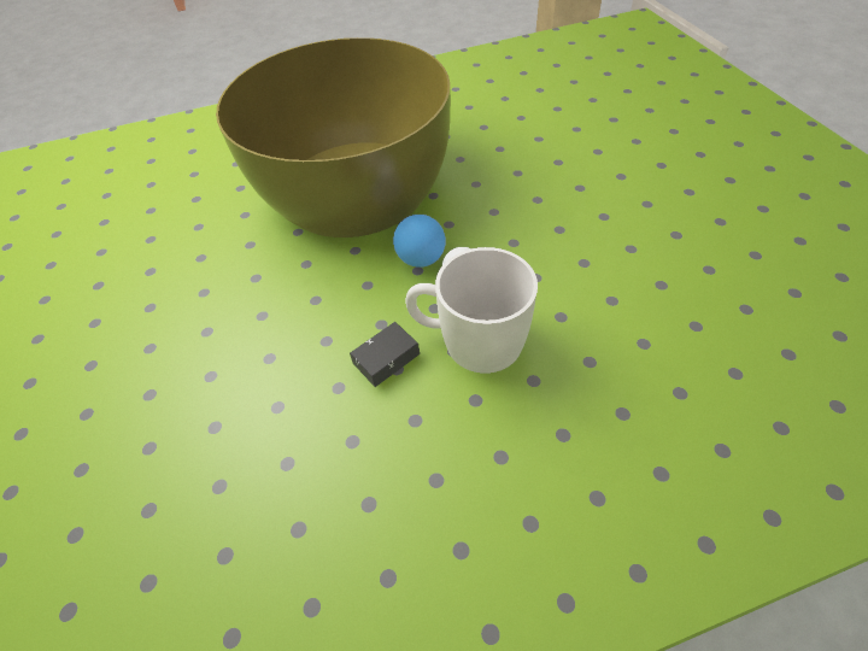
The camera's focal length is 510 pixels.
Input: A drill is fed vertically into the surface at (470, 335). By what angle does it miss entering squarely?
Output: 89°
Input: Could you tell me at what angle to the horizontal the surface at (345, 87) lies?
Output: 79°
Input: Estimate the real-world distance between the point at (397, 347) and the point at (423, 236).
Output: 125 mm
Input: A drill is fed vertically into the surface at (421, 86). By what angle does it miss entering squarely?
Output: 84°
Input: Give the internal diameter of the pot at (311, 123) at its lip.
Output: 253 mm
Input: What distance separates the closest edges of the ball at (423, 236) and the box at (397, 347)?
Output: 77 mm
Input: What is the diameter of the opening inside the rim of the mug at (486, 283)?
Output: 81 mm
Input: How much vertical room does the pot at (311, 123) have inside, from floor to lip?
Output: 126 mm
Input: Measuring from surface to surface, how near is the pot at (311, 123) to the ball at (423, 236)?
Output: 19 mm
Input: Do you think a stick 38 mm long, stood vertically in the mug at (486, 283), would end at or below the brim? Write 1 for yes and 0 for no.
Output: 1
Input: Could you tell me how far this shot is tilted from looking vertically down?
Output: 37°
